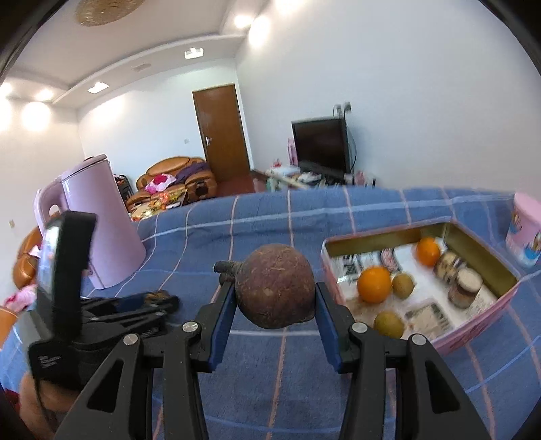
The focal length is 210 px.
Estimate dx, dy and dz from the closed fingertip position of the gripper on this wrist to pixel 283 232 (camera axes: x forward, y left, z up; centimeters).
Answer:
(16.7, -1.3, 3.7)

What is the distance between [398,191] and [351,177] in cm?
115.4

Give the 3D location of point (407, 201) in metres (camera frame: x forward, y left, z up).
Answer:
(0.264, -0.203, 0.047)

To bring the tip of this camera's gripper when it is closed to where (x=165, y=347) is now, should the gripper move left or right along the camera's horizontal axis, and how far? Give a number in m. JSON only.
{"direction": "left", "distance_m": 0.040}

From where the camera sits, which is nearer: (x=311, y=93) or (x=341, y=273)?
(x=341, y=273)

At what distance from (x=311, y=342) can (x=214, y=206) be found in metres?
0.267

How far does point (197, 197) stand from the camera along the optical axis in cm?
307.2

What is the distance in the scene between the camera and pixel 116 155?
309.9cm

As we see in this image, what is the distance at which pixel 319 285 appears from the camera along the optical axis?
0.106 metres

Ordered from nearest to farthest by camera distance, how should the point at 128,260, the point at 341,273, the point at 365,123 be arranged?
1. the point at 341,273
2. the point at 128,260
3. the point at 365,123

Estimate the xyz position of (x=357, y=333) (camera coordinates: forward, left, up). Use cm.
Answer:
(6.9, -3.3, -3.8)

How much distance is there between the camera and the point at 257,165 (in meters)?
3.995

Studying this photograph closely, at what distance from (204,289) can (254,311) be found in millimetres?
174

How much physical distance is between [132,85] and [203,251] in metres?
4.715

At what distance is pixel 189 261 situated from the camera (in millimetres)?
306

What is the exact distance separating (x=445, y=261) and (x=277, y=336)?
0.648ft

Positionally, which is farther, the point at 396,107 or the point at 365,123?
the point at 365,123

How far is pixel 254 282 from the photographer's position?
0.326ft

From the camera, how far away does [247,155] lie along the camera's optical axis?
4.177m

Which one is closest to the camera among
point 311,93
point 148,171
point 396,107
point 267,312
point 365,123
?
point 267,312

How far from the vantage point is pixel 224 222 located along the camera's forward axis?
0.323m

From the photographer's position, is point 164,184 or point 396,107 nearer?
point 396,107

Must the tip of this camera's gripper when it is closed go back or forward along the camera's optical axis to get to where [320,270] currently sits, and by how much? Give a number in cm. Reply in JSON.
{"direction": "forward", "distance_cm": 11.7}

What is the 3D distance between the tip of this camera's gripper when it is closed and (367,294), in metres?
0.104

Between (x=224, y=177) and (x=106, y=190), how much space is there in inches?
162.58

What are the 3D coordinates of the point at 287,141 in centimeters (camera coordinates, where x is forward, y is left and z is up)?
(247.2, -18.2, 116.3)

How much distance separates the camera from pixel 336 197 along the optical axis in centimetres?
29.8
